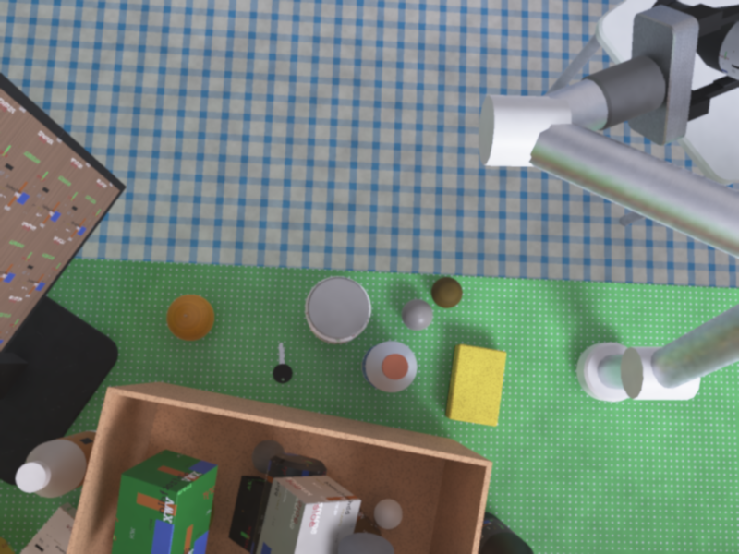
<question>how far between the spot at (82, 167) and the bottle near (389, 367)
Reply in plain English.</question>
<answer>About 38.9 centimeters apart.</answer>
<question>how far between the jar near (337, 309) and the ball near (388, 513)
Reply in plain English.</question>
<answer>About 27.3 centimeters apart.</answer>
<question>how far between the spot at (574, 66) and the spot at (471, 53)
Reply in plain English.</question>
<answer>About 38.2 centimeters apart.</answer>
<question>how far between the spot at (401, 550) and the spot at (23, 323)
Reply in plain English.</question>
<answer>About 54.7 centimeters apart.</answer>
